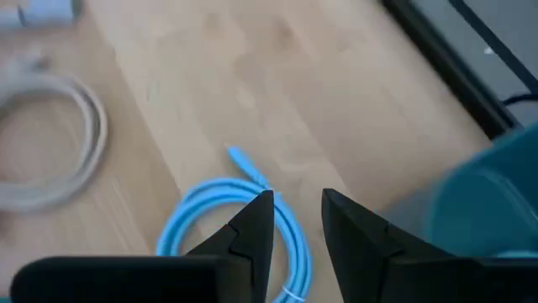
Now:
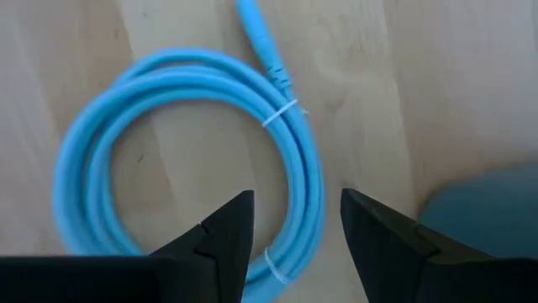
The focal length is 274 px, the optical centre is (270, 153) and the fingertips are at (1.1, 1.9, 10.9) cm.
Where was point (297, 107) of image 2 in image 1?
[272, 192]
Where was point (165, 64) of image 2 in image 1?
[201, 189]
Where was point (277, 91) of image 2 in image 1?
[260, 187]
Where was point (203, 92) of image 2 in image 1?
[223, 199]
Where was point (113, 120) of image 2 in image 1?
[180, 226]
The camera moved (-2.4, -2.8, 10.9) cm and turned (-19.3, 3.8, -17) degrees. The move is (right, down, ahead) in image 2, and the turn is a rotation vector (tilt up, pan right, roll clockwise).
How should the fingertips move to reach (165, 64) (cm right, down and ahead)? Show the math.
In image 1: (201, 189)
Lens distortion: small, but the shift is too small to rely on once the turn is undone
Estimated depth ~ 13.5 cm
Right of the camera = (x - centre x) * depth / focal length = (165 - 270) * 13.5 / 274 = -5.2 cm
Down from the camera = (y - centre y) * depth / focal length = (64 - 153) * 13.5 / 274 = -4.4 cm
Offset = (right, down, depth) - fingertips = (-5.2, -4.4, 13.5) - (1.1, 1.9, 10.9) = (-6.3, -6.3, 2.6) cm
Is that point where the fingertips would close? no
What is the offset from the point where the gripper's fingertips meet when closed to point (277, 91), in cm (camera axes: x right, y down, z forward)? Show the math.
In image 1: (260, 187)
Lens distortion: small
Corrected for the turn = (260, 187) rotated by (19.3, -3.8, 17) degrees = (246, 88)
Disparity in x = 246 - 277 = -31 px
Pixels from centre = 246 - 270 = -24 px
Depth = (focal length * move right - pixels from centre * move ahead) / disparity = (274 * (-2.4) - (-24) * 10.9) / (-31) = (-657.6 - (-261.6)) / (-31) = -396 / (-31) = 12.8 cm
Right of the camera = (x - centre x) * depth / focal length = (277 - 270) * 12.8 / 274 = 0.3 cm
Down from the camera = (y - centre y) * depth / focal length = (91 - 153) * 12.8 / 274 = -2.9 cm
Offset = (right, down, depth) - fingertips = (0.3, -2.9, 12.8) - (1.1, 1.9, 10.9) = (-0.8, -4.8, 1.9) cm
Is that point where the fingertips would close? no
